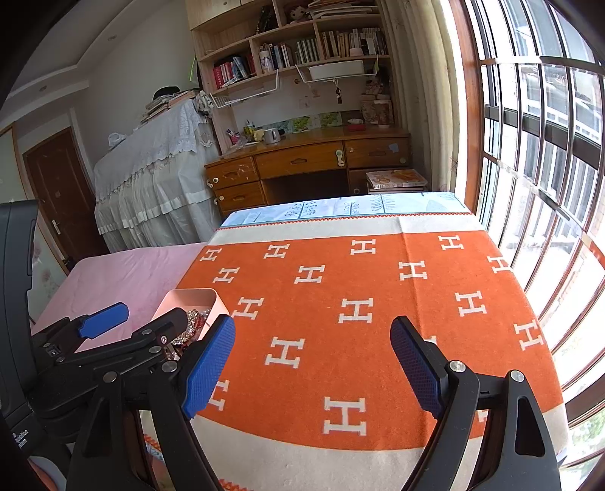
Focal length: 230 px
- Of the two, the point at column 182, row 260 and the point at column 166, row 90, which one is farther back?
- the point at column 166, row 90
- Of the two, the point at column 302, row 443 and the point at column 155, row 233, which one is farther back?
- the point at column 155, row 233
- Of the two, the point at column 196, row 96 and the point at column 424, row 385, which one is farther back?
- the point at column 196, row 96
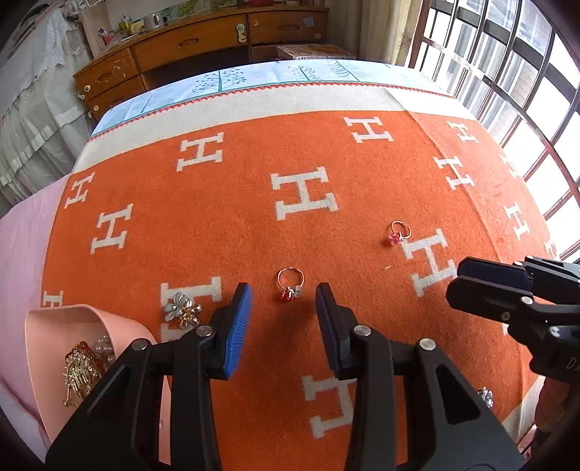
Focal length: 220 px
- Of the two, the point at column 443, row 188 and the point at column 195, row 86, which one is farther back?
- the point at column 195, row 86
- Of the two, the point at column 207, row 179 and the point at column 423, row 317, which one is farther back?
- the point at column 207, row 179
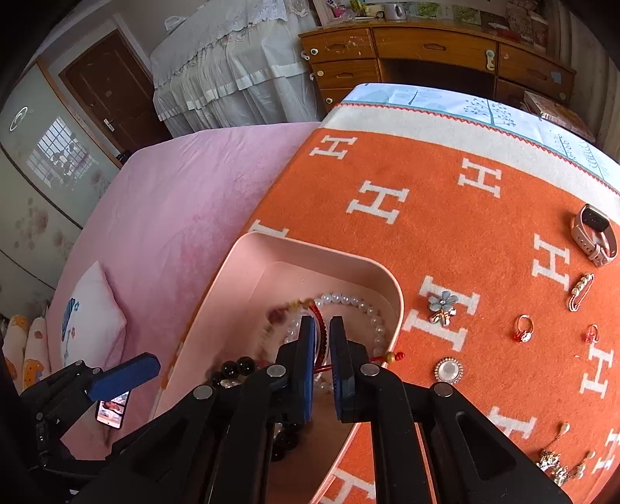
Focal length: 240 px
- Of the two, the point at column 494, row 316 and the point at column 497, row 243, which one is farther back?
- the point at column 497, row 243
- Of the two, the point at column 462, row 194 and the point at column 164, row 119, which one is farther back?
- the point at column 164, row 119
